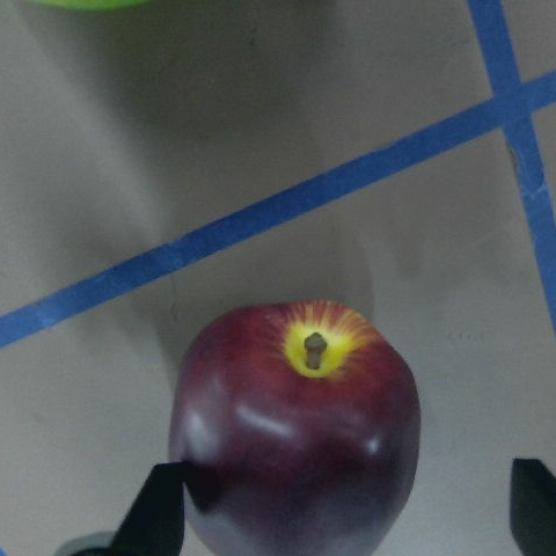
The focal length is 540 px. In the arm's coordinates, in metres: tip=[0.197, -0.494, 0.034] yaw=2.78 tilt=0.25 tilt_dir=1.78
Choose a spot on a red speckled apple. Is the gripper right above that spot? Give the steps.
Red speckled apple: pixel (294, 428)
Spot straight below the gripper: (343, 472)
Error right in the picture: about -0.016 m
Error up in the picture: about 0.027 m
Picture right, in the arm's axes = (cos(yaw), sin(yaw)) = (cos(2.78), sin(2.78)) = (-0.935, 0.354)
Picture up, in the arm's axes = (-sin(yaw), cos(yaw)) = (-0.354, -0.935)
Move = error right * picture right + error up * picture up = -0.016 * (-0.935, 0.354) + 0.027 * (-0.354, -0.935) = (0.005, -0.031) m
New position = tip + move = (0.197, -0.494) + (0.005, -0.031) = (0.202, -0.525) m
Length of the move = sqrt(0.005^2 + (-0.031)^2) = 0.031 m
Lined up (within 0.02 m)? 0.031 >= 0.02, so no
